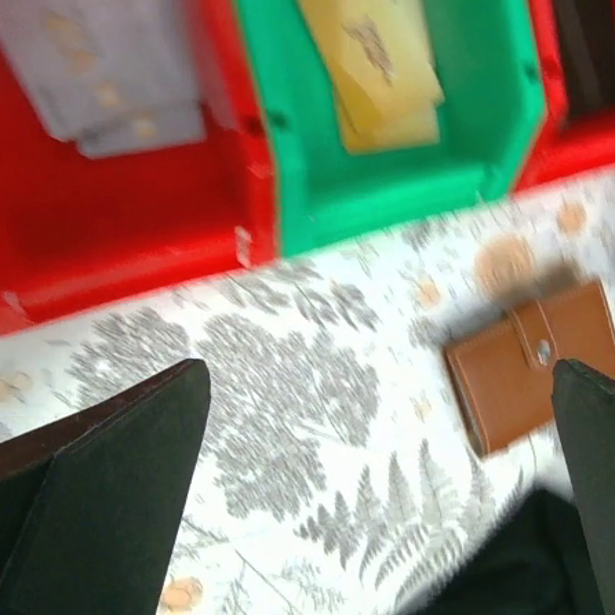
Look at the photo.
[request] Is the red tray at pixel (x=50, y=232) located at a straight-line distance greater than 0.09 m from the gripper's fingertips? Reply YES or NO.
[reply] YES
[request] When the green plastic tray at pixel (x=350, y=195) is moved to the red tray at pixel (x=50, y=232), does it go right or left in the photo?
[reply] left
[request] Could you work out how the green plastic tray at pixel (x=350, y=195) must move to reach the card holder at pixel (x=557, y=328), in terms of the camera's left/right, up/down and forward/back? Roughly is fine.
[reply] 0.11 m to the right, 0.06 m down and 0.07 m forward
